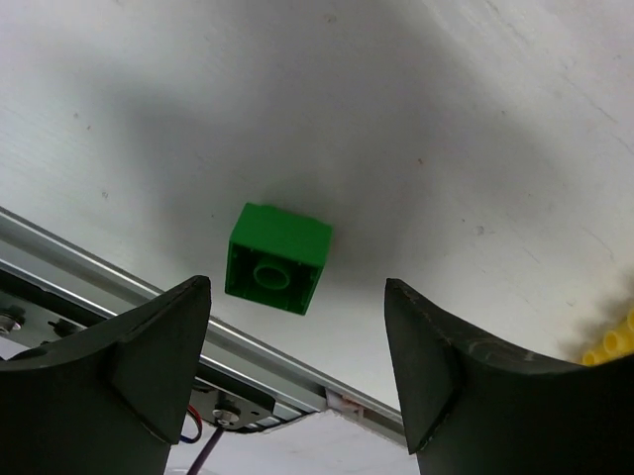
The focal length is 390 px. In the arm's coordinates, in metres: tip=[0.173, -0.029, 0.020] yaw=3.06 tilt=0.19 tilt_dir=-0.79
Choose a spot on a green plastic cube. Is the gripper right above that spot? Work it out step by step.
Green plastic cube: pixel (278, 247)
Spot straight below the gripper: (295, 285)
Error right in the image ≈ -0.004 m
Error up in the image ≈ 0.026 m
Image right, in the arm's axes = (cos(yaw), sin(yaw)) = (cos(3.06), sin(3.06)) = (-0.997, 0.082)
Image up, in the arm's axes = (-sin(yaw), cos(yaw)) = (-0.082, -0.997)
Move = error right × image right + error up × image up = -0.004 × (-0.997, 0.082) + 0.026 × (-0.082, -0.997) = (0.002, -0.026) m
Target = tip + move = (0.173, -0.029) + (0.002, -0.026) = (0.175, -0.055) m
Distance to move = √(0.002² + (-0.026)²) = 0.026 m
Lined up (within 0.02 m)? 0.026 ≥ 0.02, so no
